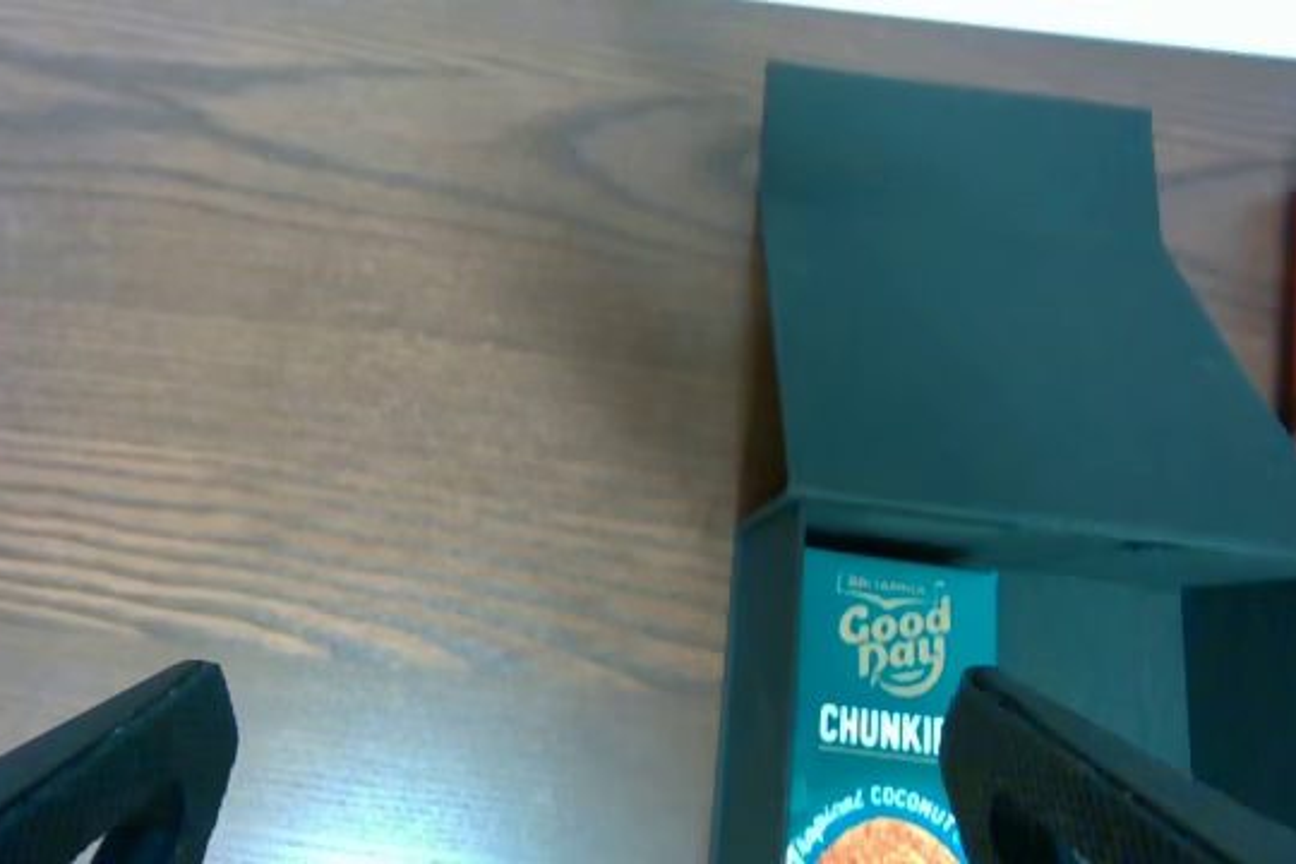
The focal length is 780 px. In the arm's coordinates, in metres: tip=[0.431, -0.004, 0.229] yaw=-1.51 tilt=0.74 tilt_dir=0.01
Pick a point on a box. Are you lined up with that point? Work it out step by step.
Box: pixel (898, 620)
Going straight down, the gripper lands at: (551, 671)
Error right in the picture ≈ 0.127 m
Error up in the picture ≈ 0.019 m
Picture right, in the arm's axes = (cos(yaw), sin(yaw)) = (cos(-1.51), sin(-1.51)) = (0.061, -0.998)
Picture up, in the arm's axes = (-sin(yaw), cos(yaw)) = (0.998, 0.061)
Move = error right × picture right + error up × picture up = 0.127 × (0.061, -0.998) + 0.019 × (0.998, 0.061) = (0.027, -0.126) m
Target = tip + move = (0.431, -0.004) + (0.027, -0.126) = (0.458, -0.130) m
Length of the move = √(0.027² + (-0.126)²) = 0.129 m
Lined up (within 0.02 m)? 0.129 ≥ 0.02, so no
